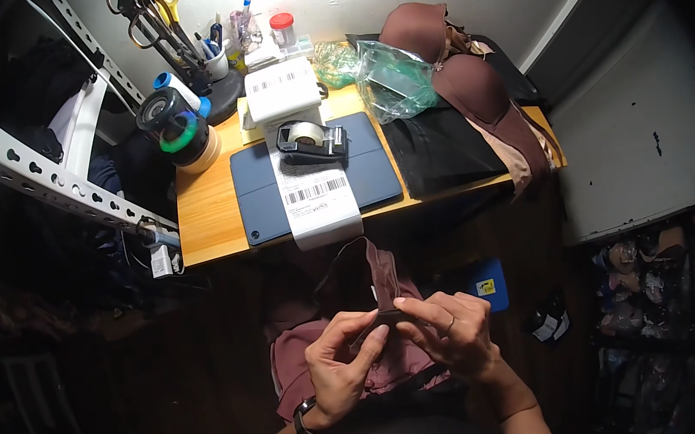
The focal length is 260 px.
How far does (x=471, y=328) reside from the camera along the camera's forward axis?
0.198m

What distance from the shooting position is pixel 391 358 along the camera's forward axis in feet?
1.372

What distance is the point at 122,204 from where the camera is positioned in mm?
274

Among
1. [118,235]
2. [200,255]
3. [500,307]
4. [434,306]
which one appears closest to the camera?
[434,306]

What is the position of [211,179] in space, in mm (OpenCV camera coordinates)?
(-226, -66, 394)

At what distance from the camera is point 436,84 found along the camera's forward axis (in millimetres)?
420

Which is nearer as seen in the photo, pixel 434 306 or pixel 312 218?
pixel 434 306

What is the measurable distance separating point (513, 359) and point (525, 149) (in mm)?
1094

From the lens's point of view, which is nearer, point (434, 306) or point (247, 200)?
point (434, 306)

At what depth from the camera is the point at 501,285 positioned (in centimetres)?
57.1

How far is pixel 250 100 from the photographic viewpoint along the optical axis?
33.2 centimetres

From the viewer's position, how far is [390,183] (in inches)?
15.24

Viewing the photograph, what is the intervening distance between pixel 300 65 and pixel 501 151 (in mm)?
370

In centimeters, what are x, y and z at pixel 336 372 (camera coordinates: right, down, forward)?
(-0.9, 14.1, 20.9)

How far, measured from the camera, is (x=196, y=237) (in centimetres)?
37.0

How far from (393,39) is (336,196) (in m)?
0.329

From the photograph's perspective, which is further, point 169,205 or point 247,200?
point 169,205

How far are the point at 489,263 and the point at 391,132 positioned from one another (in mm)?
454

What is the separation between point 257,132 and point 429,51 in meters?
0.339

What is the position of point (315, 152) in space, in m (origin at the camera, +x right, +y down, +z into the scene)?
(-0.045, -0.092, 0.362)

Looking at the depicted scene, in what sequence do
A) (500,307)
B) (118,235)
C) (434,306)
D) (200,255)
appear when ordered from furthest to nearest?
(500,307)
(118,235)
(200,255)
(434,306)

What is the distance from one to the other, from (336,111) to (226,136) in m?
0.200

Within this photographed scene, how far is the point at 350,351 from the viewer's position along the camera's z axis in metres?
0.218
